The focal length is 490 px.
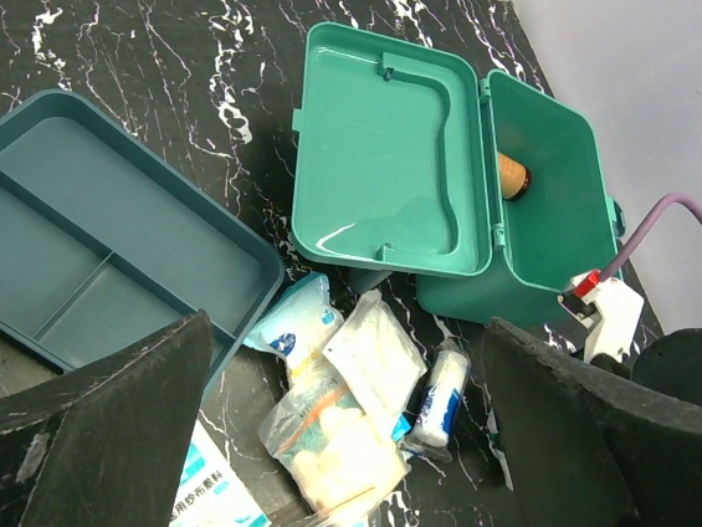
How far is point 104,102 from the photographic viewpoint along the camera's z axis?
382 millimetres

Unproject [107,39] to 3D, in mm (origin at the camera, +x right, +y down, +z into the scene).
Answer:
(-202, -186, 400)

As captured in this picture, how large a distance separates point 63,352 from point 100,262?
65 mm

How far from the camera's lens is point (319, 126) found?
15.51 inches

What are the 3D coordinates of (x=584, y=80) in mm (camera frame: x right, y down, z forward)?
(364, -285, 755)

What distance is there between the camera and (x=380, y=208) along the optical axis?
38.7 centimetres

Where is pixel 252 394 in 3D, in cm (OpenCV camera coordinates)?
(-7.5, 10.0, 37.0)

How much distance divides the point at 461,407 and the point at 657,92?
1.782 ft

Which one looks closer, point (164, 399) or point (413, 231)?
point (164, 399)

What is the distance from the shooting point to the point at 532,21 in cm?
80.5

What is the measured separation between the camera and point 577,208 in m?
0.51

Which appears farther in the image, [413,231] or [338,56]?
[338,56]

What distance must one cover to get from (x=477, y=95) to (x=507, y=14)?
0.42 m

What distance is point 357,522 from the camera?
35.4cm

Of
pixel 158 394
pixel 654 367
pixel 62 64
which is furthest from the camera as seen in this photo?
pixel 62 64

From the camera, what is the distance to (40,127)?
0.35 m

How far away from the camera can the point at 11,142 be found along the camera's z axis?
33.6 cm

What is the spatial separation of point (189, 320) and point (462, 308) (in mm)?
356

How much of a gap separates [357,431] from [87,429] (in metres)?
0.31

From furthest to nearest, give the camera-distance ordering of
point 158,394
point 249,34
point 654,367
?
point 249,34 → point 654,367 → point 158,394

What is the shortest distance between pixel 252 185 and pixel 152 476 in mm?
342

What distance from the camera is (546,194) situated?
55.1cm

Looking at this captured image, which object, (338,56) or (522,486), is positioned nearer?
(522,486)
